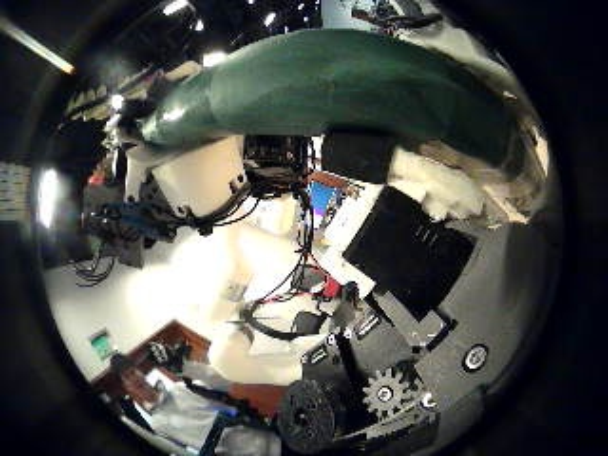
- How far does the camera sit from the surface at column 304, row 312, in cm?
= 150.8
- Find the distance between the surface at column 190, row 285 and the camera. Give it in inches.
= 64.5
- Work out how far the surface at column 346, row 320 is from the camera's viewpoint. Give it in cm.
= 115.2
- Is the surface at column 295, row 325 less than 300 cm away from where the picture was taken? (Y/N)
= Y
